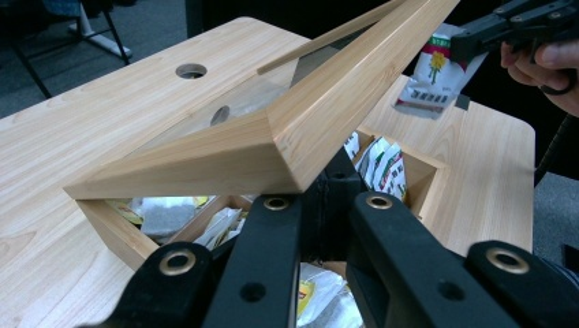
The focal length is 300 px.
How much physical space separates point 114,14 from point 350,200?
2593mm

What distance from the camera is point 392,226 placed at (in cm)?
6.8

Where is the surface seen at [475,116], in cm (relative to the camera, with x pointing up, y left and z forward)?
(7.8, -30.5, 48.2)

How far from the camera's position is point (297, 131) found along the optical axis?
0.073m

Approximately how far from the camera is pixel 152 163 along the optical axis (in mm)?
106

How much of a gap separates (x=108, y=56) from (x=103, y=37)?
0.161 meters

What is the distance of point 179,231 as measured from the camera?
209mm

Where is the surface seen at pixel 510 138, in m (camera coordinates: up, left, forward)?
(0.039, -0.339, 0.452)

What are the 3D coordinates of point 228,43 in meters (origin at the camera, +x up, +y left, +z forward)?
(0.232, 0.117, 0.567)

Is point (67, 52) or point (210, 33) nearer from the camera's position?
point (210, 33)

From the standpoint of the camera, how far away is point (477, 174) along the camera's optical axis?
15.32 inches

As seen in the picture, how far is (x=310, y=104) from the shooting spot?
0.078 m

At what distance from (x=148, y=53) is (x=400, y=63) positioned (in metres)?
1.970

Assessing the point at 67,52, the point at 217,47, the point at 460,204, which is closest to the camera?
the point at 460,204

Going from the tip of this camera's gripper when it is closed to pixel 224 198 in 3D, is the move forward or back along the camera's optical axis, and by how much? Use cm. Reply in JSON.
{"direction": "forward", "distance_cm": 12.4}

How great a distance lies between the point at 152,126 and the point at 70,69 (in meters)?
1.641

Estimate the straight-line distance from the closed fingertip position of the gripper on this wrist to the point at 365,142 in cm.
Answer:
21.2

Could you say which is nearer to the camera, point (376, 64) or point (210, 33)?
point (376, 64)

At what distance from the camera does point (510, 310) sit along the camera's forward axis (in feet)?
0.162

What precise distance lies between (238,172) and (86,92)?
17.54 inches

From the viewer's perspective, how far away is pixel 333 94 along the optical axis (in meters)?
0.085

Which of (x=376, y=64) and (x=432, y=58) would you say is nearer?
(x=376, y=64)

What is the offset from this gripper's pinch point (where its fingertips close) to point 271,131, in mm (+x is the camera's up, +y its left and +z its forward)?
(10, 14, -41)

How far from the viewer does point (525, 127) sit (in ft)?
1.571

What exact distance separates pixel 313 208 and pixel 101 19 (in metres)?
2.464

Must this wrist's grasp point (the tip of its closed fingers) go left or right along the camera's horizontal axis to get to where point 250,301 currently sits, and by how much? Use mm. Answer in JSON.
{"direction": "left", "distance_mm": 17}

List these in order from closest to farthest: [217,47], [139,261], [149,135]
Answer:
[139,261]
[149,135]
[217,47]
